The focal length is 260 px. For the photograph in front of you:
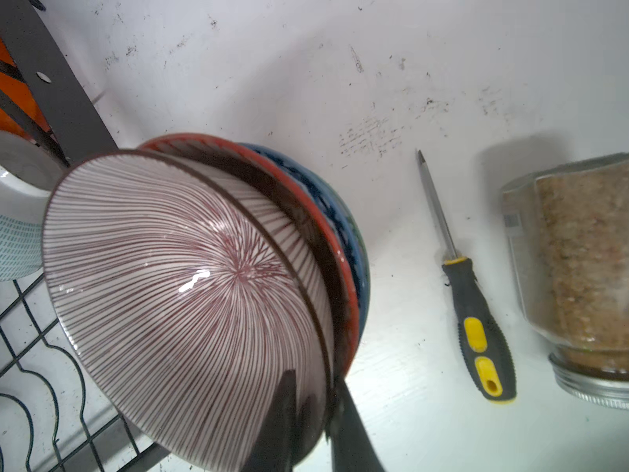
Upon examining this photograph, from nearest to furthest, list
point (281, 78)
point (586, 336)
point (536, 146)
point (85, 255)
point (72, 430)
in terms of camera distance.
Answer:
point (85, 255) → point (586, 336) → point (536, 146) → point (281, 78) → point (72, 430)

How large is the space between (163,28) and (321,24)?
0.474ft

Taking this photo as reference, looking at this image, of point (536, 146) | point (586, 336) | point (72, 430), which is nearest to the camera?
point (586, 336)

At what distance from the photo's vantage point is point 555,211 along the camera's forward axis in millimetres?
135

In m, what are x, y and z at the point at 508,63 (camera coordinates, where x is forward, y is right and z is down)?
(0.182, 0.134, -0.111)

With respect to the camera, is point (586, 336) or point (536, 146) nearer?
point (586, 336)

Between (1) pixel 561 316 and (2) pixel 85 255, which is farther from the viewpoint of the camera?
(1) pixel 561 316

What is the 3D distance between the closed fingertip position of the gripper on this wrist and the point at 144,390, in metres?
0.087

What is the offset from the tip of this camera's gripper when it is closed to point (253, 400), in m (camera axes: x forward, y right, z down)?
(0.028, -0.026, 0.022)

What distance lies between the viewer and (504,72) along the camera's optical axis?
0.599ft

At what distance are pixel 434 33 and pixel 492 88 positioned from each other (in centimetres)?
5.6

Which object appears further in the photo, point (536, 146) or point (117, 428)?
point (117, 428)

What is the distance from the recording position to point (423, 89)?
0.192m

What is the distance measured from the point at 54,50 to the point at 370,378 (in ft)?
1.178

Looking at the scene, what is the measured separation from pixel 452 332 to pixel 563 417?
7.9 cm

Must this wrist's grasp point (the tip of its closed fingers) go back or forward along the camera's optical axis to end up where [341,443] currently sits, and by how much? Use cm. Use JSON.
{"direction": "back", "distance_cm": 3.0}

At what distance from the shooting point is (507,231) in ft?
0.564

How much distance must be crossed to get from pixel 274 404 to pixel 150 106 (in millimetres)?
258

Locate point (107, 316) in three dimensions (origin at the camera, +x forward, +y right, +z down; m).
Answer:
(0.121, -0.095, 0.034)

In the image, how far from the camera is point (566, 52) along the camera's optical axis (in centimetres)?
17.6

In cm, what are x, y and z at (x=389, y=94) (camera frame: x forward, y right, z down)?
(19.6, 5.6, -9.9)

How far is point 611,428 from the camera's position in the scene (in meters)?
0.167

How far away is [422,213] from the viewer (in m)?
0.190

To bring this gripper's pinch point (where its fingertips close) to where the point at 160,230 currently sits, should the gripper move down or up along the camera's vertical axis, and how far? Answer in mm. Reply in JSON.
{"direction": "up", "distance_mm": 51}

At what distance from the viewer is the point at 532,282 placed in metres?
0.154

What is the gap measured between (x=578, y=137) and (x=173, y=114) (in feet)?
0.997

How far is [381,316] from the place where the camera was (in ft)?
0.636
